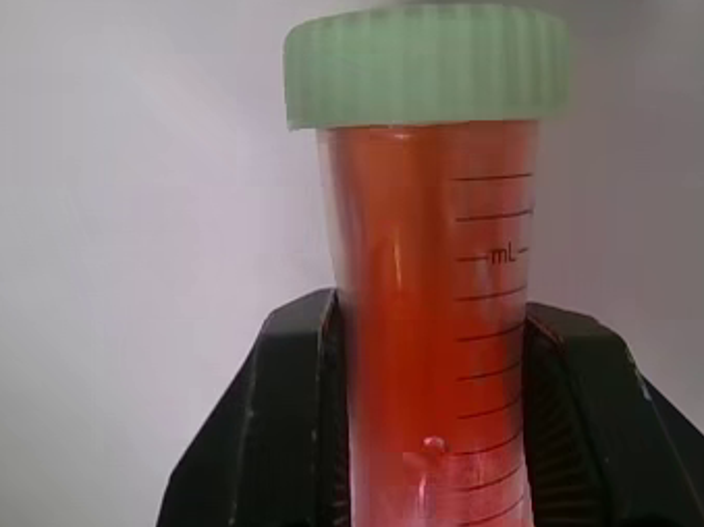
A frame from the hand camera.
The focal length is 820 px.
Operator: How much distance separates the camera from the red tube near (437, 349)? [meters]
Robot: Around 0.087 m.
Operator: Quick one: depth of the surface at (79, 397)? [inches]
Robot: 5.4 in.
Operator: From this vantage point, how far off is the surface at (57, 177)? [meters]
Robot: 0.131 m, roughly.
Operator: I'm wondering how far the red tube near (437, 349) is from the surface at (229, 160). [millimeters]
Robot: About 52 mm.
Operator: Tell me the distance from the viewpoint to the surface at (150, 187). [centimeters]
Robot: 12.8 cm.
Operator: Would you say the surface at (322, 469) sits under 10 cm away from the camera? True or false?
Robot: True.
